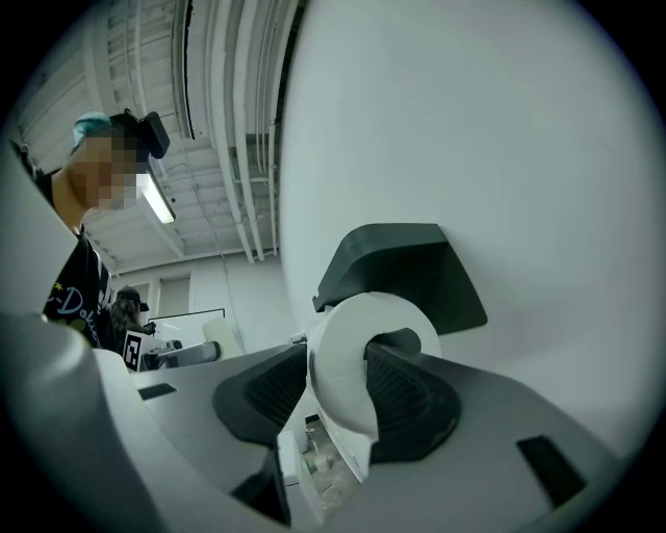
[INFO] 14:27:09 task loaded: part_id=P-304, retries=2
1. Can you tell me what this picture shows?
My gripper's black fingers are around a white paper roll next to a dark holder on a pale wall, with people in the background to the left.
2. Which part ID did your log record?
The log recorded part ID P-304.
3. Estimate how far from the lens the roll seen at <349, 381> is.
about 94 mm
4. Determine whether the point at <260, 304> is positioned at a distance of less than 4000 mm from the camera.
yes
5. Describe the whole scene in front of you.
I'm looking through a wide, round-edged view of an indoor room with a plain pale wall on the right and exposed pipes along the ceiling. A white roll sits between two black ribbed fingers, just below a dark cover on the wall. On the left, someone in a dark printed top leans into view, and another person with dark hair is further back.
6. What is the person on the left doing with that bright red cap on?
The cap isn't red; it's blue and black.
